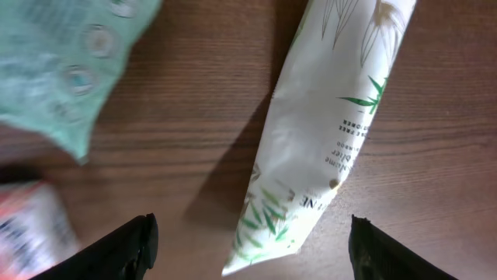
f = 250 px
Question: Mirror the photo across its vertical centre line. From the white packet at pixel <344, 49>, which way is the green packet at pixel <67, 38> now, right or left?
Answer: right

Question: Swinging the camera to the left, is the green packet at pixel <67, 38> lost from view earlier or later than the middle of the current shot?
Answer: later

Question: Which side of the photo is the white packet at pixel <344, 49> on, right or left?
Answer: right

